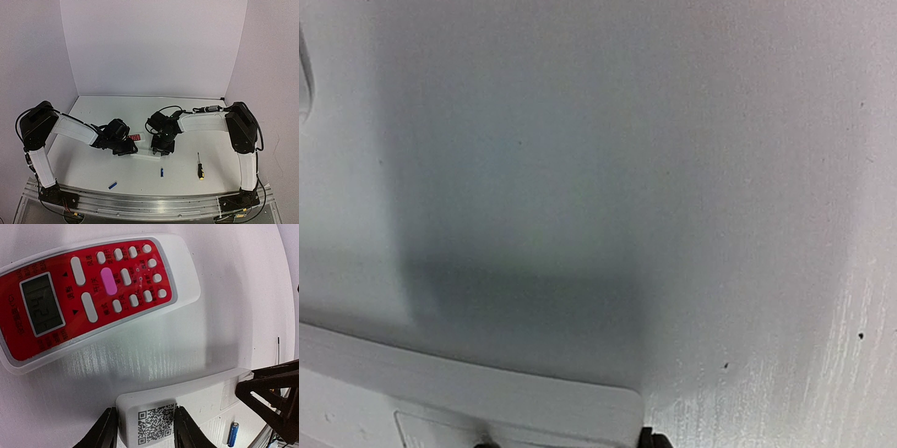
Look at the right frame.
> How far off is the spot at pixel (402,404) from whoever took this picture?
The camera is separated from the spot at pixel (402,404) by 0.088 m.
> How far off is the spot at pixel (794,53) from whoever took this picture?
The camera is separated from the spot at pixel (794,53) by 0.071 m.
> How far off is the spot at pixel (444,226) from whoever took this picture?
The camera is separated from the spot at pixel (444,226) by 0.094 m.
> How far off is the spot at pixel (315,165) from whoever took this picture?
The camera is separated from the spot at pixel (315,165) by 0.095 m.
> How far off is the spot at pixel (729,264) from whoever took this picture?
The camera is separated from the spot at pixel (729,264) by 0.086 m.
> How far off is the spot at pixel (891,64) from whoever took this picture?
The camera is separated from the spot at pixel (891,64) by 0.068 m.
